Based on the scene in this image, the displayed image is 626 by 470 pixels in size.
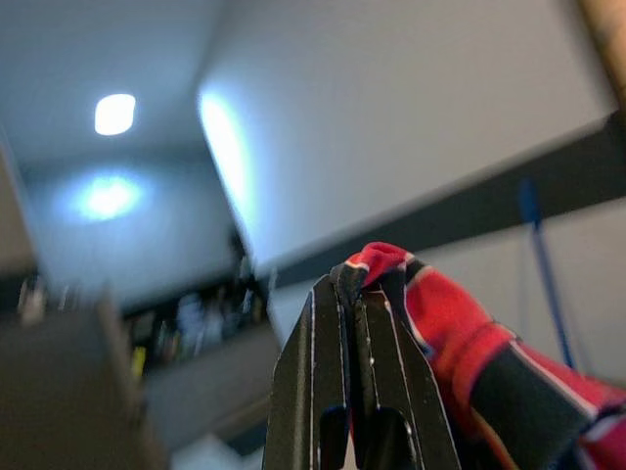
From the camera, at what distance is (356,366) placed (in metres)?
0.080

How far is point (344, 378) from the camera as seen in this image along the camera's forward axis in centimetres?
7.2

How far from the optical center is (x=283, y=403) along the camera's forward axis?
6.9 centimetres

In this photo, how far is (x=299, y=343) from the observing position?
0.263 feet

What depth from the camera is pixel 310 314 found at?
8.7cm

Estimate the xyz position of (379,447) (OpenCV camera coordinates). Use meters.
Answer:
(0.011, 0.036, 0.067)

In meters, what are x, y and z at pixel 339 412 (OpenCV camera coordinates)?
(0.004, 0.031, 0.069)

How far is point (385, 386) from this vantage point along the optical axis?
0.070 metres

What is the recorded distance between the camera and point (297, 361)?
2.97 inches

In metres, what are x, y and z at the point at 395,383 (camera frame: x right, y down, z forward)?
(0.014, 0.026, 0.070)

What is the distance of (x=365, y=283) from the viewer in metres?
0.094

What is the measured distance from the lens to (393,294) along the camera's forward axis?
3.94 inches
